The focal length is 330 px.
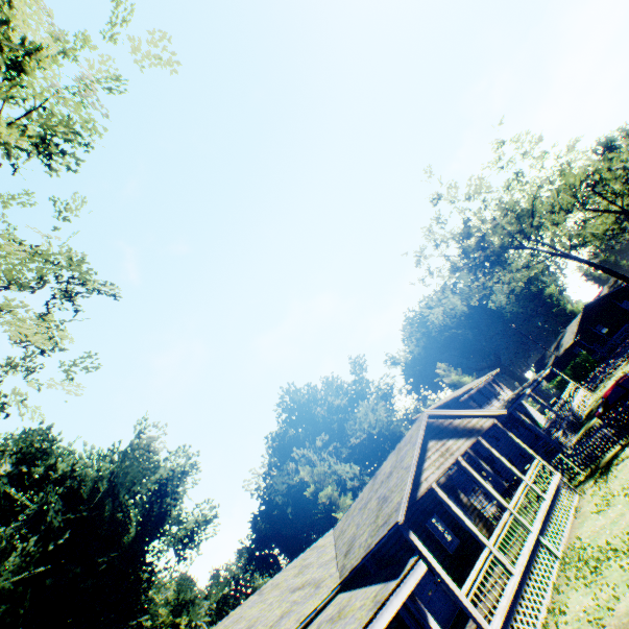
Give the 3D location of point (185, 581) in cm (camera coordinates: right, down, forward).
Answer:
(-2209, 4576, 5788)

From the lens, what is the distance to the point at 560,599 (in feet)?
33.5

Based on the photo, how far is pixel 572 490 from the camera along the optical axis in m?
15.8

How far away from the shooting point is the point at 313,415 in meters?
51.6

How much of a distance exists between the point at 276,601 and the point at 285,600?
646mm

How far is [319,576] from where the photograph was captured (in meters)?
13.9

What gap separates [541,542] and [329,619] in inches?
331

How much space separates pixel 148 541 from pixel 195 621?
3013 cm

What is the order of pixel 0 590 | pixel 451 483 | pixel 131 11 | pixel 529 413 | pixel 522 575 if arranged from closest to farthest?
pixel 131 11 < pixel 522 575 < pixel 451 483 < pixel 0 590 < pixel 529 413

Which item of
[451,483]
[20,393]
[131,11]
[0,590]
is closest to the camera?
[131,11]

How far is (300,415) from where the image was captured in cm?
5555

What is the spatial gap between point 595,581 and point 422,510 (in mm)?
9008

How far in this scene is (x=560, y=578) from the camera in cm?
1104

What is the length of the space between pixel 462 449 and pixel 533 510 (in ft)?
10.9

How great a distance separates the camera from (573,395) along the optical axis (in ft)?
105

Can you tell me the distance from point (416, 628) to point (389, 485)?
419 centimetres

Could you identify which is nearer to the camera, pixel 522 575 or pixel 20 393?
pixel 20 393

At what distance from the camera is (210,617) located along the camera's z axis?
197 feet

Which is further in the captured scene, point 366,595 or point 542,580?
point 542,580

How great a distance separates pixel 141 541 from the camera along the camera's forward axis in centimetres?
3340

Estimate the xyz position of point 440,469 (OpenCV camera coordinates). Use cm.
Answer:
(513, 630, 1354)

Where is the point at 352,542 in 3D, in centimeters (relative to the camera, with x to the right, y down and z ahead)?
(156, 942, 1385)

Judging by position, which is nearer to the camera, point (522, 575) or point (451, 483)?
point (522, 575)
